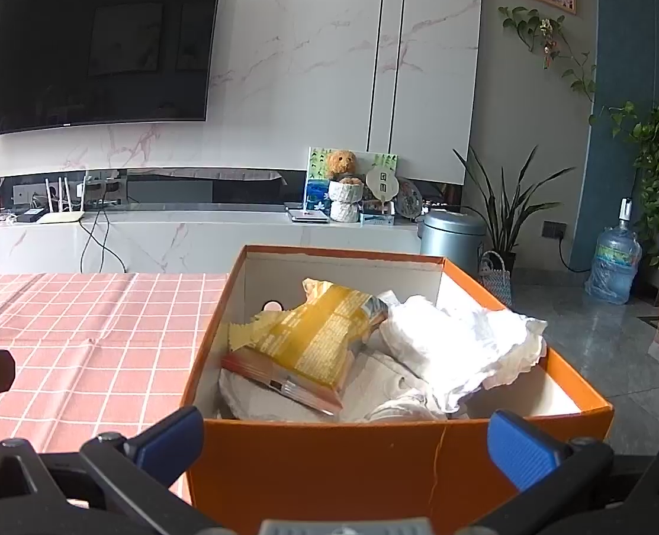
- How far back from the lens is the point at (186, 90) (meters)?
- about 1.605m
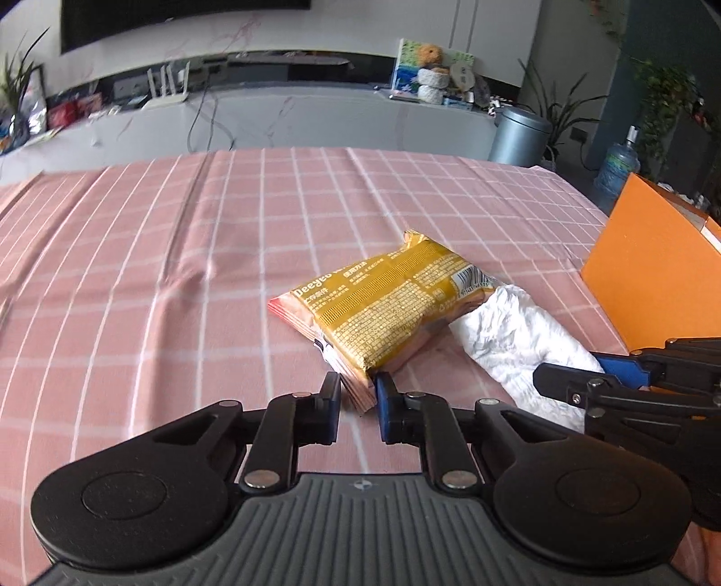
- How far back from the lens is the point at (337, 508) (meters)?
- about 0.054m
